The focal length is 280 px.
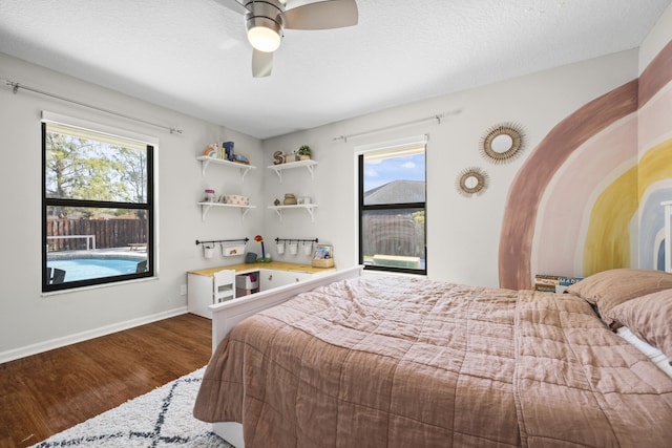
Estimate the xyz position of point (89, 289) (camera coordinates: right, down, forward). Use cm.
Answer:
(-240, 63, 270)

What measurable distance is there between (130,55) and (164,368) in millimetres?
2489

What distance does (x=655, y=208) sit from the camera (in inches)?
74.6

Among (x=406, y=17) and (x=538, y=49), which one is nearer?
(x=406, y=17)

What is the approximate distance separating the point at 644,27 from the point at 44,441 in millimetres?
4442

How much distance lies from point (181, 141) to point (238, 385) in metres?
3.08

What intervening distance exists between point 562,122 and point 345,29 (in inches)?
77.8

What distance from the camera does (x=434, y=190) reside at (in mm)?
2988

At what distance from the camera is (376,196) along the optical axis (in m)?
3.51

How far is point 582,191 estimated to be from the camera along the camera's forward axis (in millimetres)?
2295

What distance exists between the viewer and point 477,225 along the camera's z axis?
2744mm

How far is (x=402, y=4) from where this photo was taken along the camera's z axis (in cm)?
171

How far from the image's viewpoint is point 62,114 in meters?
2.50

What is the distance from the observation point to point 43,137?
2441mm

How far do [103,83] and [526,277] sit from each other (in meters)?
4.38

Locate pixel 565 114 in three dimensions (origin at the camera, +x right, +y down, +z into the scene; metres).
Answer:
(1.95, -0.93, 2.36)

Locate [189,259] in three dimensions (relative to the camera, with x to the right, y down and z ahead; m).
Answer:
(-1.84, 0.45, 3.48)

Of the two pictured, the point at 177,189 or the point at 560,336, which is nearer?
the point at 560,336

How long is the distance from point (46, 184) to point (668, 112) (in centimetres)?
477

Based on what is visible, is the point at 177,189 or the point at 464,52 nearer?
the point at 464,52

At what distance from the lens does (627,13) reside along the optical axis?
1.78 metres

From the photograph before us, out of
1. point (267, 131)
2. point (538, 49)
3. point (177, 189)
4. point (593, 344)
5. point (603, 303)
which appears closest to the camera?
point (593, 344)

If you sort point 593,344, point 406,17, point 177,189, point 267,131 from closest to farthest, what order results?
point 593,344
point 406,17
point 177,189
point 267,131
